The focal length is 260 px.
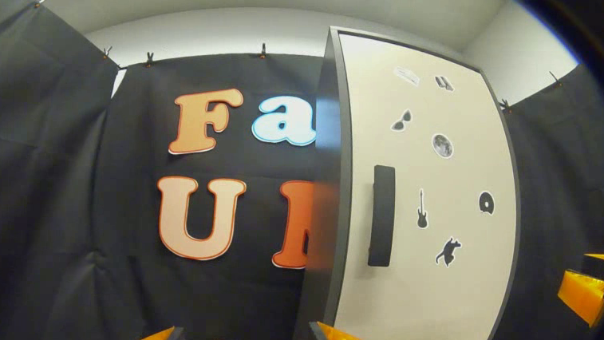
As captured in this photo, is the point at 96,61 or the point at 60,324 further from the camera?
the point at 96,61

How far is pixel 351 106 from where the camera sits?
393 mm

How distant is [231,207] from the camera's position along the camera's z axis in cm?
75.9

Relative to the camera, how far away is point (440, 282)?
0.335 m

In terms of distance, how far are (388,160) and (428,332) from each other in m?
0.328

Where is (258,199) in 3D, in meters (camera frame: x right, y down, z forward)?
(-0.132, 0.101, 0.771)

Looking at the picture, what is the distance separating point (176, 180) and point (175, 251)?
0.268m

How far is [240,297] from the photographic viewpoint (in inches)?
26.53

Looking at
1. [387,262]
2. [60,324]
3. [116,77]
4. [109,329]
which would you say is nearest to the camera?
[387,262]

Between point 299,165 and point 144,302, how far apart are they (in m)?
0.775

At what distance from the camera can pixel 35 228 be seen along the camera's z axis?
0.444m

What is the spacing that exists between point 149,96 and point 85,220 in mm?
613

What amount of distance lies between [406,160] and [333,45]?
286mm

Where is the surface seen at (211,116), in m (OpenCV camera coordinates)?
(-0.311, -0.226, 0.862)

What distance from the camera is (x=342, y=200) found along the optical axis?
35.0 cm

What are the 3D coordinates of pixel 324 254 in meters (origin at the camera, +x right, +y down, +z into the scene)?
(0.042, 0.157, 0.406)

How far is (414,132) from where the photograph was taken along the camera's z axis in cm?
39.2

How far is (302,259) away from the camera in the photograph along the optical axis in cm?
70.6

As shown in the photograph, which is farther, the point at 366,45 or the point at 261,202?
the point at 261,202

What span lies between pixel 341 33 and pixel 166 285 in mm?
945

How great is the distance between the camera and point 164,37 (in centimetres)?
97.4

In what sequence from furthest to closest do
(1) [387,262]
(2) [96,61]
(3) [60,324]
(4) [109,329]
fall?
(2) [96,61]
(4) [109,329]
(3) [60,324]
(1) [387,262]

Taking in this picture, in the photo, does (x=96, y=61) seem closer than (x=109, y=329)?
No
